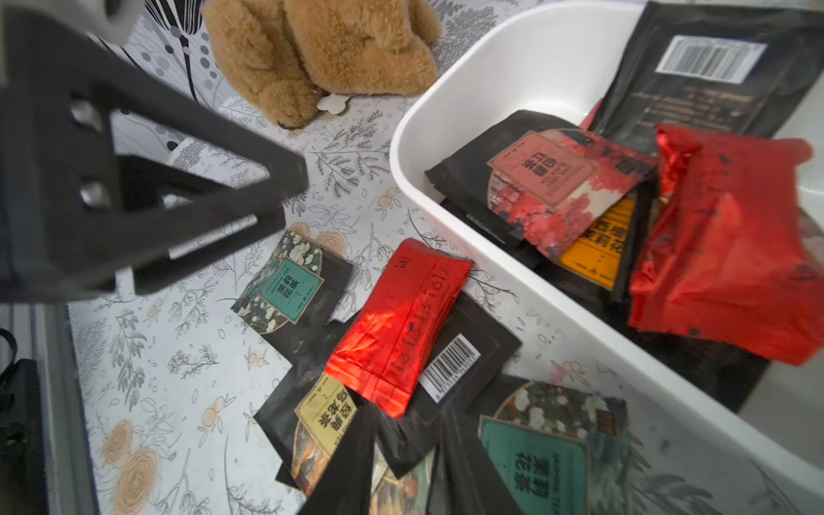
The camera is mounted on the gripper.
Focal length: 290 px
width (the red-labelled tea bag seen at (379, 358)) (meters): 0.048
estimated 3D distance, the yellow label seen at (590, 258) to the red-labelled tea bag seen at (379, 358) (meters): 0.123
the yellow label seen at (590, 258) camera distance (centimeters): 14.8
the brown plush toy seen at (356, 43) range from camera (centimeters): 26.9
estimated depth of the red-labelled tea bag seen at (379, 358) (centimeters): 16.4
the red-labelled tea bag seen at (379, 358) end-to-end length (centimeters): 9.5
